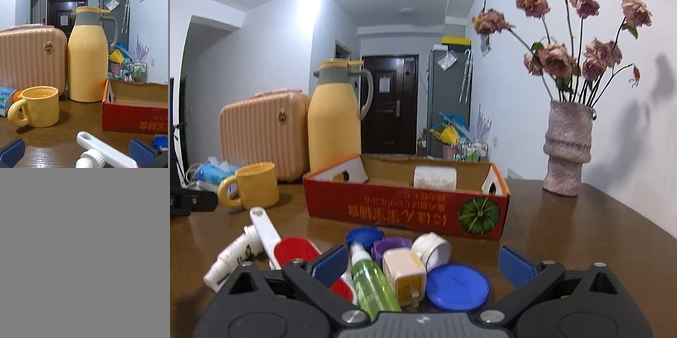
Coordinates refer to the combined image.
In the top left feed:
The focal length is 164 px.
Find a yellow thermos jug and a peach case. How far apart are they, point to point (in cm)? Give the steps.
Yellow thermos jug: pixel (88, 54), depth ≈ 50.1 cm
Peach case: pixel (22, 61), depth ≈ 50.4 cm
Gap across the image ≈ 21.3 cm
Depth gap = 50.4 − 50.1 = 0.3 cm
Straight-line distance = √(gap across the image² + depth gap²) = √(21.3² + 0.3²) = 21.3 cm
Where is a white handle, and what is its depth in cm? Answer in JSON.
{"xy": [104, 154], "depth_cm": 24.8}
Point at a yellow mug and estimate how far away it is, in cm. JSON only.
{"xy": [36, 110], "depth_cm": 37.7}
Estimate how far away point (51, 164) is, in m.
0.277
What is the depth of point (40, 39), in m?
0.480
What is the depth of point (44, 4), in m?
4.073
